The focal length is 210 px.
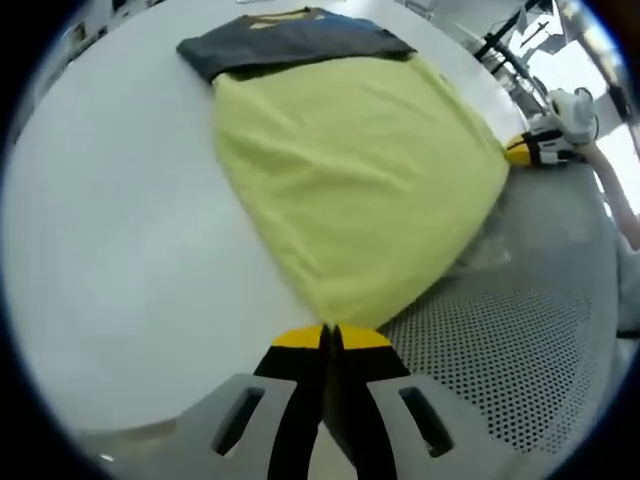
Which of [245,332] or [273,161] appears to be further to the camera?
[273,161]

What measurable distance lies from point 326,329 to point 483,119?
37.2 cm

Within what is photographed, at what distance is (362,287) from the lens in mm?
129

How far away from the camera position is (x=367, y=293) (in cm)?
12.9

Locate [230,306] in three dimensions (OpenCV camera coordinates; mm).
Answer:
(-57, 41, 110)

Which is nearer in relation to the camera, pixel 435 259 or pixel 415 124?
pixel 435 259

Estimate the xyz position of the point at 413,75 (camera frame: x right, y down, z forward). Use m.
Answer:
(0.117, -0.220, 0.214)

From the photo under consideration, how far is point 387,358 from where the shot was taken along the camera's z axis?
0.08 metres

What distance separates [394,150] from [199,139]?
15.7 centimetres

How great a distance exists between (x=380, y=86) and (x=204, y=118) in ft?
0.59

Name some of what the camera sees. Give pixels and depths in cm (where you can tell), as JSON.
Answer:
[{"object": "yellow garment", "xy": [350, 169], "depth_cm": 14.6}, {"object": "white table", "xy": [110, 250]}, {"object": "dark folded garment", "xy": [290, 40]}]

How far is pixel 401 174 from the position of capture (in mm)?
159

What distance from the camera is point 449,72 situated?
0.27m

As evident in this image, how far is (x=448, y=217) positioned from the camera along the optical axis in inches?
6.41

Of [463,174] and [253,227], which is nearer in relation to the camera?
[253,227]

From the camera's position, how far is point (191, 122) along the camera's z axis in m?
0.13

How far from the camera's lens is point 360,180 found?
0.15 metres

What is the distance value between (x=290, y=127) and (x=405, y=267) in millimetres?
131
